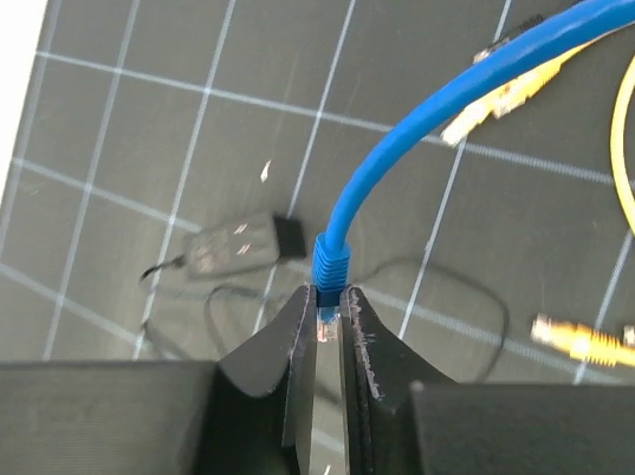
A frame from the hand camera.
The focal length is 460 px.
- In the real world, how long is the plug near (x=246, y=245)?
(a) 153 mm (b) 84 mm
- (b)
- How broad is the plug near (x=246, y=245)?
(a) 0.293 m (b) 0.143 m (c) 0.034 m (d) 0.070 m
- (c)
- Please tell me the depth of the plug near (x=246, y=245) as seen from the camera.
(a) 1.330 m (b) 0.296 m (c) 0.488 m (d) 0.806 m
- (b)
